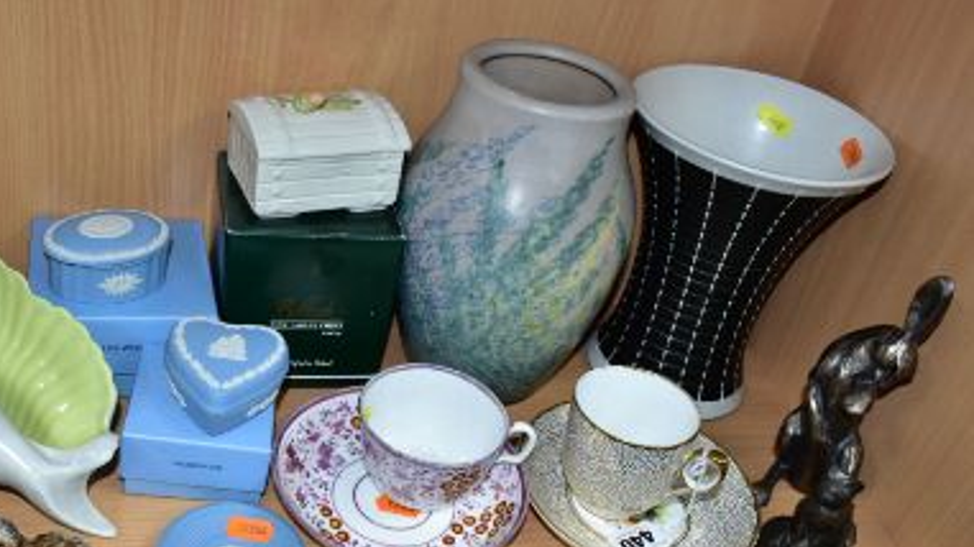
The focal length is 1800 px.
depth of the floral saucer near (374, 515): 99.5 cm
3D distance between the dark metal figurine near (837, 448) and the black and white striped vase near (727, 215): 14.5 cm
the dark metal figurine near (837, 448) camera distance: 98.1 cm
estimated depth of the dark green cardboard box near (310, 282): 101.6 cm
pixel (842, 39) depth value: 108.0 cm
